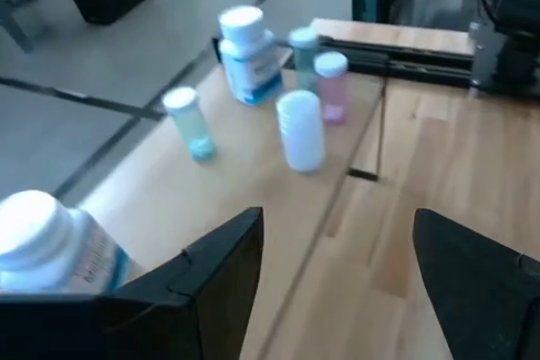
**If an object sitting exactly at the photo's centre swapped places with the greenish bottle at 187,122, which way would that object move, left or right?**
left

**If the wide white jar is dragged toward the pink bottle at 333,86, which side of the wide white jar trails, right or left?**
left

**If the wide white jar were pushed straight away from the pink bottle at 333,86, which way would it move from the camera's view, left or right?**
left

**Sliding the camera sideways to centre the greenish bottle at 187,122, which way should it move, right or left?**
left

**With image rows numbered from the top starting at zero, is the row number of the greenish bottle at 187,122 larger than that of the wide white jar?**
yes

